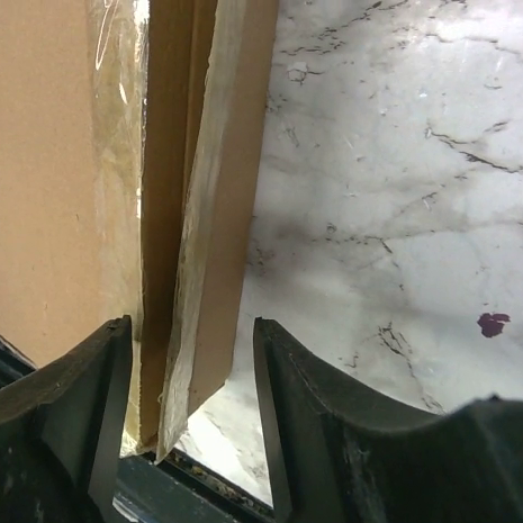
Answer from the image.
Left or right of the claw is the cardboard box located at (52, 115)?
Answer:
left
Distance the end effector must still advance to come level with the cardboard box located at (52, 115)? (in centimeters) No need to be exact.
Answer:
5
